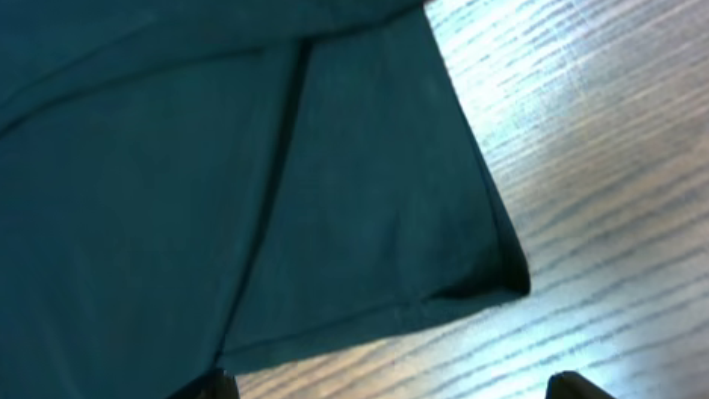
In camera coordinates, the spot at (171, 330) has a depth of 27.4 centimetres.
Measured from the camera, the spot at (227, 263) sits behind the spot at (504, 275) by 4.5 centimetres.
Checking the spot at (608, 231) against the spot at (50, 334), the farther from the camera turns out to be the spot at (50, 334).
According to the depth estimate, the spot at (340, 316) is 24.0 centimetres from the camera.
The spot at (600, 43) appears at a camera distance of 18.3 centimetres.
